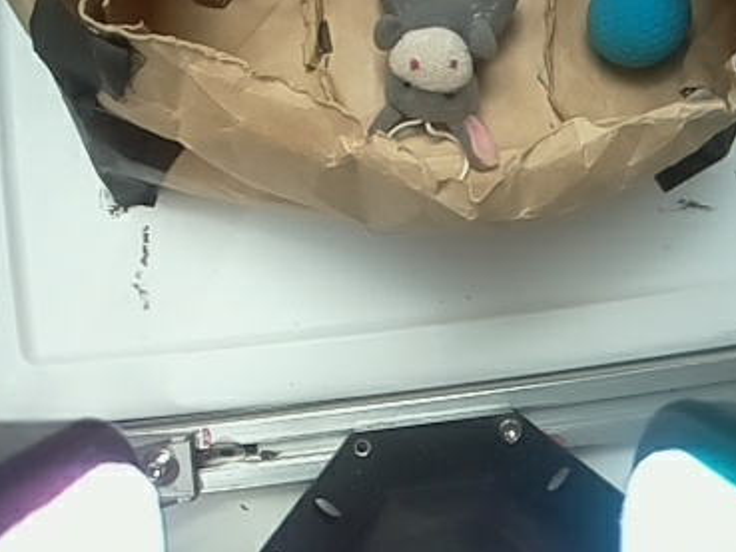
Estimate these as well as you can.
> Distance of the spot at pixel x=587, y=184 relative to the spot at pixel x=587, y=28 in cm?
~14.3 centimetres
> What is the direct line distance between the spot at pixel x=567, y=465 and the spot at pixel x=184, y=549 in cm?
~16.9 centimetres
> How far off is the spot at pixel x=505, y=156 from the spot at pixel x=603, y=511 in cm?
~14.8 centimetres
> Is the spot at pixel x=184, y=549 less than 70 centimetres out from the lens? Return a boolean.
true
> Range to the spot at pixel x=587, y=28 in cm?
~27.6 centimetres
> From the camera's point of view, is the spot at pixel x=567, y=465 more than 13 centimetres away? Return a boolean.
true
